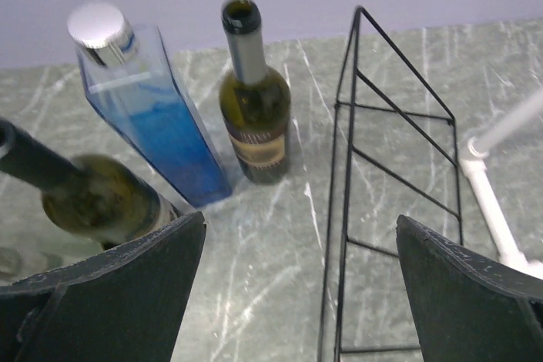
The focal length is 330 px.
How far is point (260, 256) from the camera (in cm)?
46.6
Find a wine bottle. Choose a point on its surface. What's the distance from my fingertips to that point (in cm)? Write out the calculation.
Where the fingertips would meet: at (299, 222), depth ~ 14.9 cm
Wine bottle: at (102, 204), depth ~ 28.0 cm
Forward = object depth - fingertip depth = 28.0 - 14.9 = 13.1 cm
Right of the fingertips ~ -17.4 cm
Down from the fingertips ~ 0.1 cm
Total distance = sqrt(forward**2 + right**2 + down**2) = sqrt(13.1**2 + (-17.4)**2 + 0.1**2) = 21.8 cm
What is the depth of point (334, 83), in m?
0.570
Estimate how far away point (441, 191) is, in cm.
51.8
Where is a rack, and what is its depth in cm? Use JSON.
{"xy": [367, 246], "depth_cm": 48.0}
